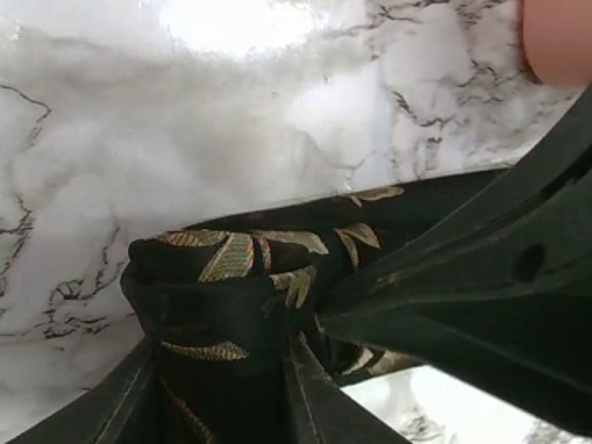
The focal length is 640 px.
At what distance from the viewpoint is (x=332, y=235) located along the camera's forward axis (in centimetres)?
19.5

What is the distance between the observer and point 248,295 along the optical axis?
0.383ft

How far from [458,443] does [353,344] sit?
95 mm

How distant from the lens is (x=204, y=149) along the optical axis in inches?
7.32

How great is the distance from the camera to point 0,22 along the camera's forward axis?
0.493ft

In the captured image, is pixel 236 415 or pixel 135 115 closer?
pixel 236 415

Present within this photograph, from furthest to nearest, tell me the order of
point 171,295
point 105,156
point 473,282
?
point 105,156 → point 473,282 → point 171,295

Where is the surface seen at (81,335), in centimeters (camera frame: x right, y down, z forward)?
(-5.9, 3.1, 17.1)

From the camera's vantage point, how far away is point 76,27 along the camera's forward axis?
16.1 cm

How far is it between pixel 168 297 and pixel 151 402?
0.74 inches

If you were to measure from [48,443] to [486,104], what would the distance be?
8.47 inches

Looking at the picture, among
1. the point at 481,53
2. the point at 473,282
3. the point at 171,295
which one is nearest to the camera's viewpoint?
the point at 171,295

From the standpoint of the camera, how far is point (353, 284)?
18.5 centimetres

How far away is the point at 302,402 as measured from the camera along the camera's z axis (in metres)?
0.10

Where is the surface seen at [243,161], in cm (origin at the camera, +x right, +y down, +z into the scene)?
(-1.6, -1.8, 19.4)

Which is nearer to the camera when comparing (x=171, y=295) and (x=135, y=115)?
(x=171, y=295)

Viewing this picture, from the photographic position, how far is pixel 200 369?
11.4 centimetres

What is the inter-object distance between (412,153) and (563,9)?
0.240ft

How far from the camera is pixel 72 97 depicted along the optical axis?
0.16m

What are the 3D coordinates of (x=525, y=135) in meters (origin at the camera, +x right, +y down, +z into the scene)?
(0.093, -0.035, 0.270)

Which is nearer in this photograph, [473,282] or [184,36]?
[473,282]

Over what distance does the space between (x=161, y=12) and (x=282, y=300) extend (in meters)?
0.09
